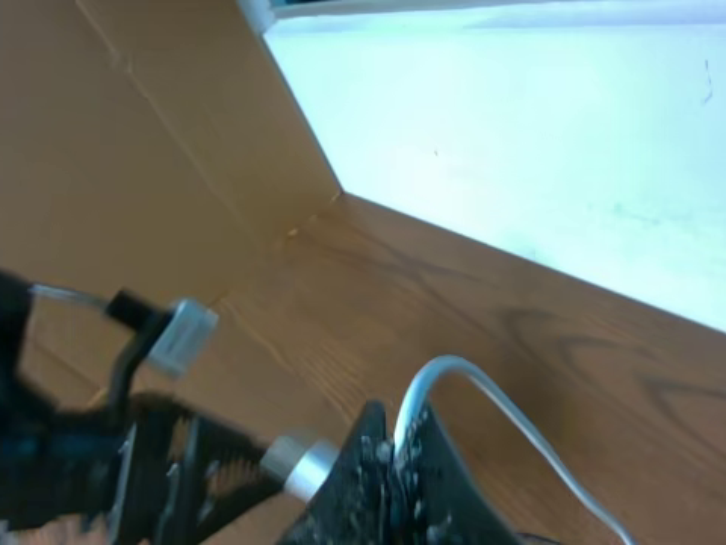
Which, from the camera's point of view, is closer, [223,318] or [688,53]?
[688,53]

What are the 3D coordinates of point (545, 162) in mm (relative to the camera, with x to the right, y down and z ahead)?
(214, -129, 565)

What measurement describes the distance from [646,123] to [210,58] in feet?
2.205

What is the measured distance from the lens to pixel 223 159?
2.930 ft

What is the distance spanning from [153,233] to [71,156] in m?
0.174

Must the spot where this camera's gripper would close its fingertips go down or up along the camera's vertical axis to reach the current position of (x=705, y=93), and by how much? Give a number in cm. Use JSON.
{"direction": "up", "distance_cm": 18.0}

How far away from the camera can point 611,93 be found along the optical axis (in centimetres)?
44.2

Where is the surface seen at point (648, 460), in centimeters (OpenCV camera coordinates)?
(28.9, 19.1, 48.1)

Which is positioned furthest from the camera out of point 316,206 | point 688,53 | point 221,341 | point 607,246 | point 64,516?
point 316,206

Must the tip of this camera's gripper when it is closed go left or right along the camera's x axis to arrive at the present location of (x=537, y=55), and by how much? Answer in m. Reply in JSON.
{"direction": "right", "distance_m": 0.169}

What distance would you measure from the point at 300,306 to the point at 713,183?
628mm

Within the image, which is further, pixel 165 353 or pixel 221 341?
pixel 221 341

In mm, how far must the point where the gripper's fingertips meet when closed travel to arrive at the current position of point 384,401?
583

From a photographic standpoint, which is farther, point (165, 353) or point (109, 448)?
point (165, 353)

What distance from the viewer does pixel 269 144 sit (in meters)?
0.935

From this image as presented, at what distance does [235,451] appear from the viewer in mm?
270

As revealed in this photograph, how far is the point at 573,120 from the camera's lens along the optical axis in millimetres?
494

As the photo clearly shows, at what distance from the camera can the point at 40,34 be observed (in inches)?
26.78

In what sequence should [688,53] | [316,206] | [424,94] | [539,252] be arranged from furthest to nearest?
[316,206]
[539,252]
[424,94]
[688,53]

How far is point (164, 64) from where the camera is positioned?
78.0cm

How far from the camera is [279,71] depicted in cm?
89.2

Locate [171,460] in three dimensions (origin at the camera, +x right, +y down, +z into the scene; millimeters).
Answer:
(-99, 98, 260)

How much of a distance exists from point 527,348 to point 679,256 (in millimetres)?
209

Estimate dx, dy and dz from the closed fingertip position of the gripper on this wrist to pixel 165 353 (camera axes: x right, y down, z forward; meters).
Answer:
(-0.117, 0.012, 0.192)

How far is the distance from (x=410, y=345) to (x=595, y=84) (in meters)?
0.410

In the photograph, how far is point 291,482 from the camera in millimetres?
286

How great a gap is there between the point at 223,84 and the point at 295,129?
0.160 m
